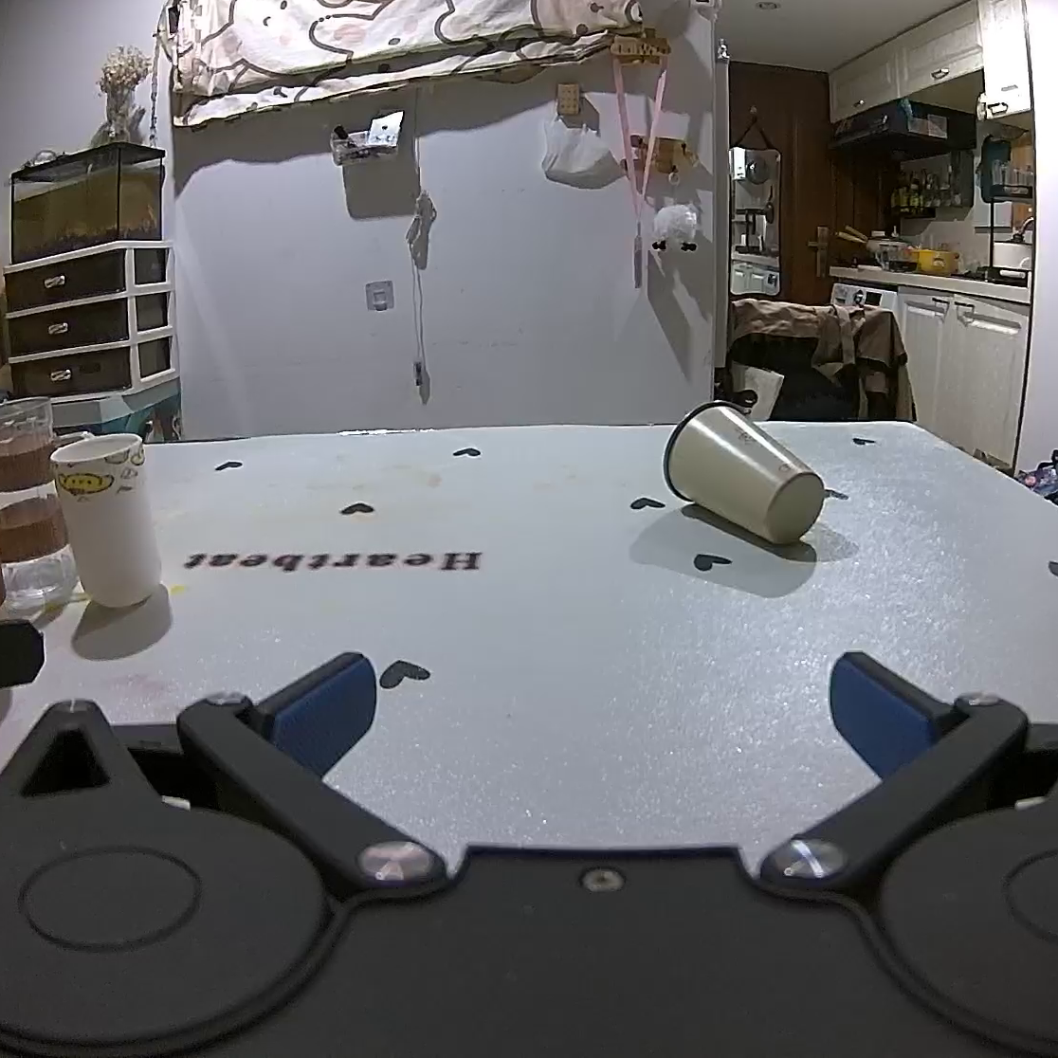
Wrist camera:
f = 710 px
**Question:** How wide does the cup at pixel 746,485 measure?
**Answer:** Around 7.0 centimeters, I'd say.

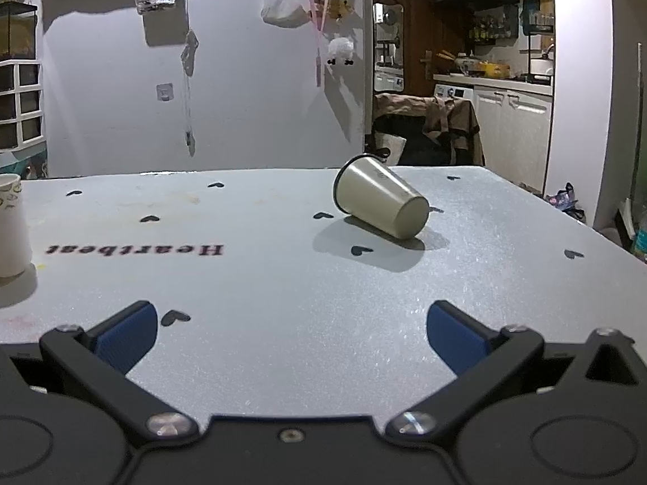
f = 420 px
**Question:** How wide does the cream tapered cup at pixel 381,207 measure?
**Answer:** Around 7.0 centimeters, I'd say.

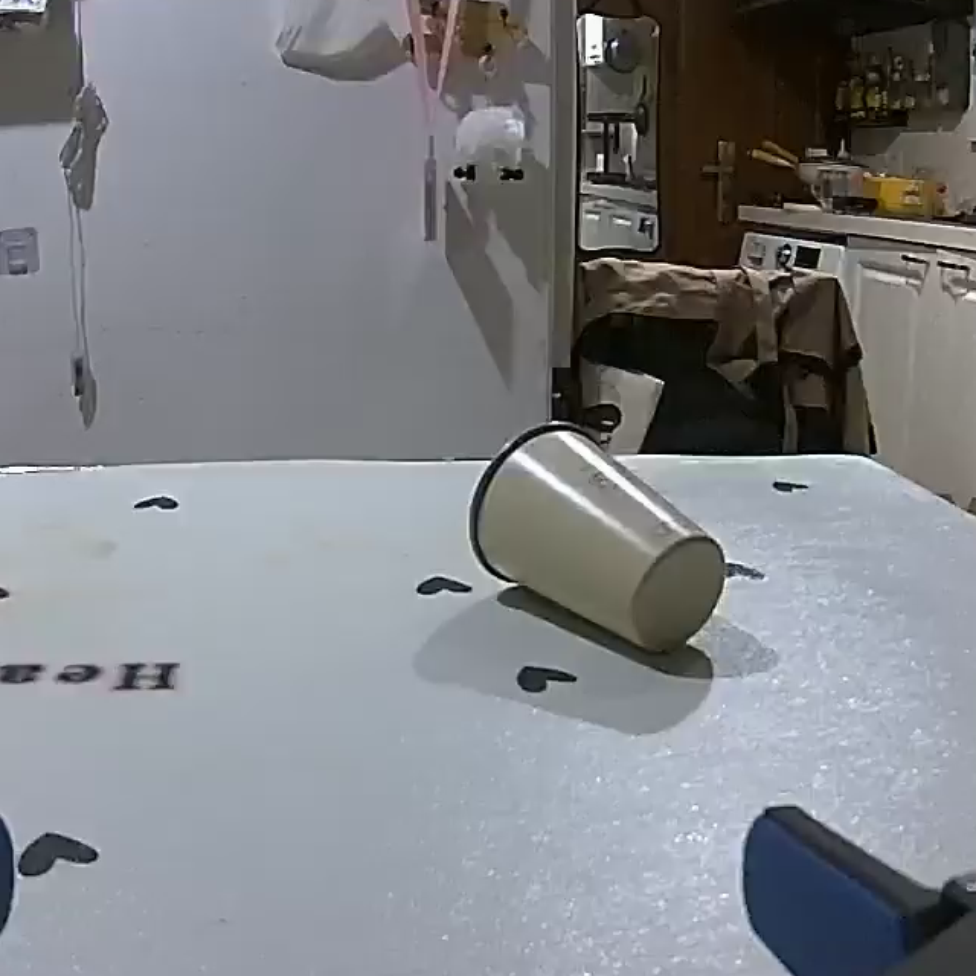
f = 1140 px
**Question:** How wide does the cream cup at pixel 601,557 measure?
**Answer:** Around 6.9 centimeters, I'd say.

